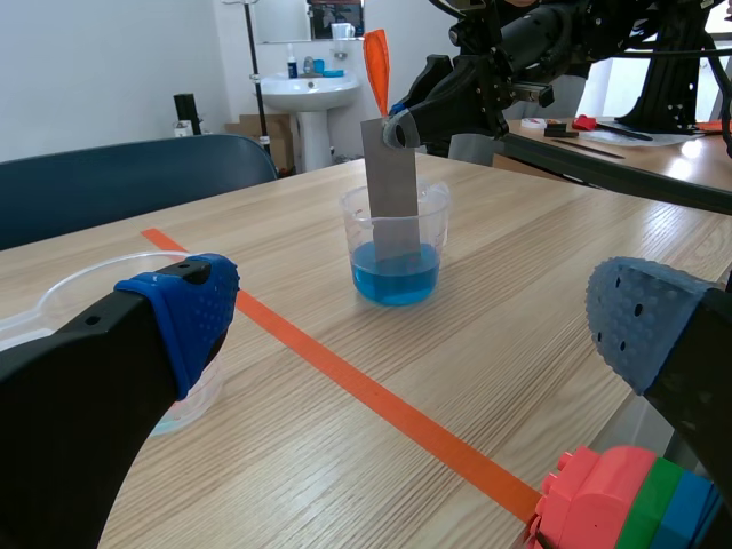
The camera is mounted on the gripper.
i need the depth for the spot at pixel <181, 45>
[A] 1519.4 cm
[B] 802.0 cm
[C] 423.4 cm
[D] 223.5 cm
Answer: D
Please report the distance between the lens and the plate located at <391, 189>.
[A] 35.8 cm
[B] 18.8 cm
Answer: A
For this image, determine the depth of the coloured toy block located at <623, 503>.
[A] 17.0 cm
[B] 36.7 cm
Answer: A
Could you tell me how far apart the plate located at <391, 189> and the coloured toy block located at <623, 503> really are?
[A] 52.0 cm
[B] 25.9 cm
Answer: B
